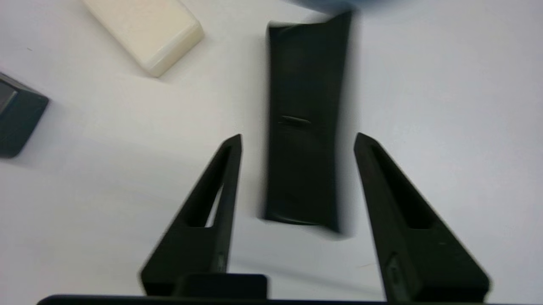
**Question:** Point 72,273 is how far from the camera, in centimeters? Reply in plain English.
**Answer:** Measured from the camera, point 72,273 is 24.3 cm away.

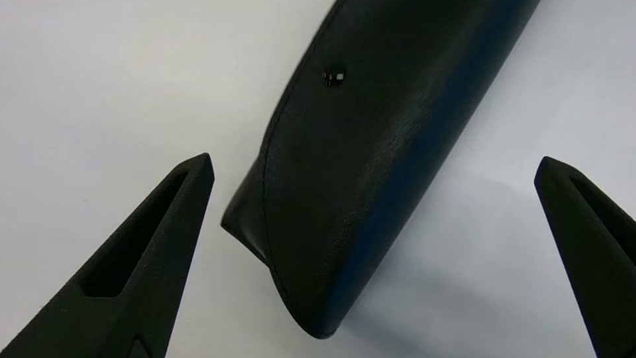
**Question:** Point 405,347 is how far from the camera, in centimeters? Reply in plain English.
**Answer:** Measured from the camera, point 405,347 is 19.5 cm away.

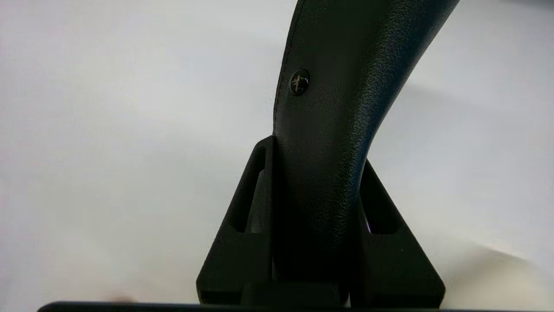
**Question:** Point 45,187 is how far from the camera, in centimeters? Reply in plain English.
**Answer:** Measured from the camera, point 45,187 is 31.9 cm away.

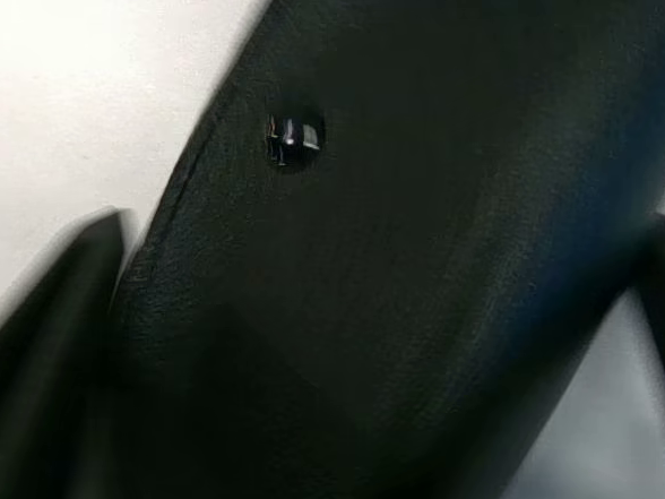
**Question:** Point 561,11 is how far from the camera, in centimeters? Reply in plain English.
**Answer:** Measured from the camera, point 561,11 is 11.2 cm away.

